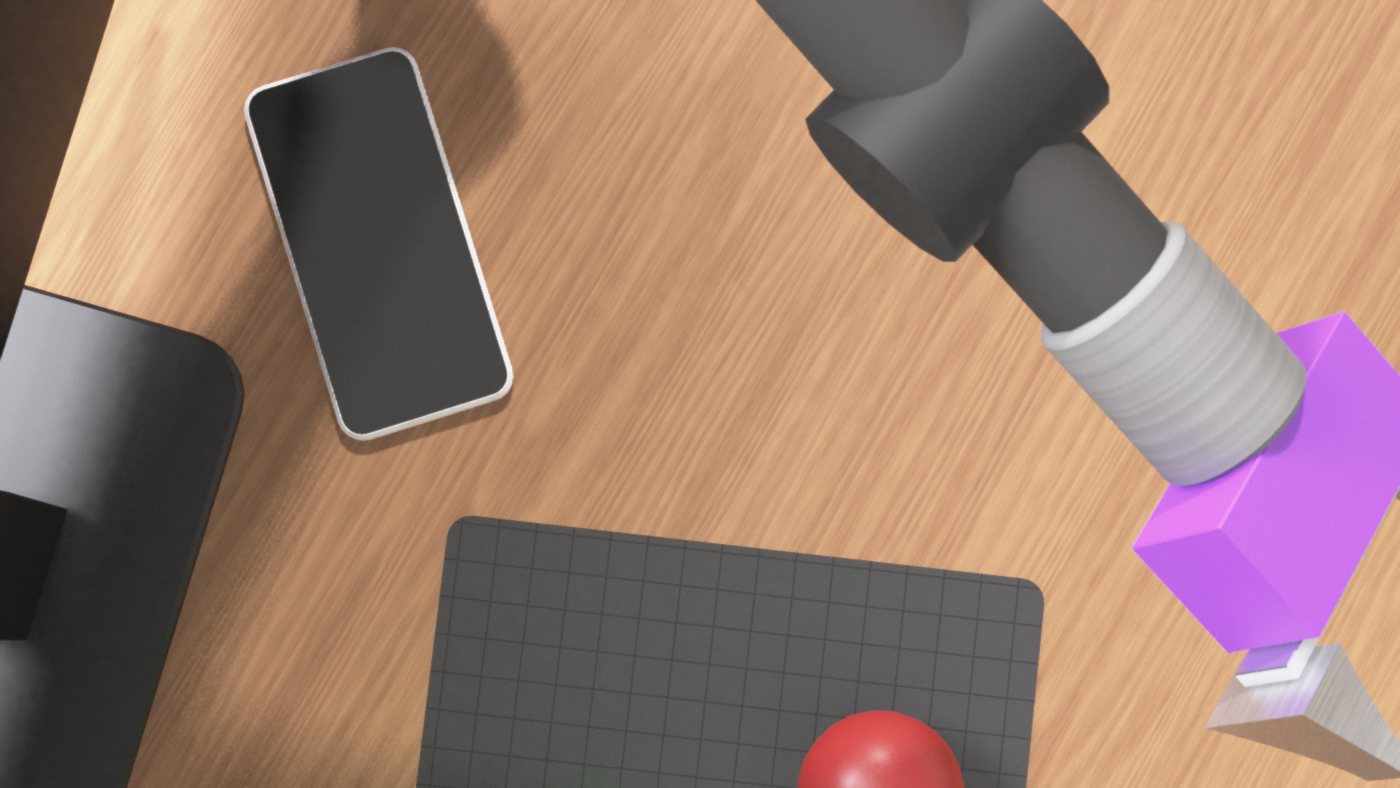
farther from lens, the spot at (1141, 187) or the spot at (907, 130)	spot at (1141, 187)
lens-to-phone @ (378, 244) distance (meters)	1.01
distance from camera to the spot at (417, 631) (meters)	1.00
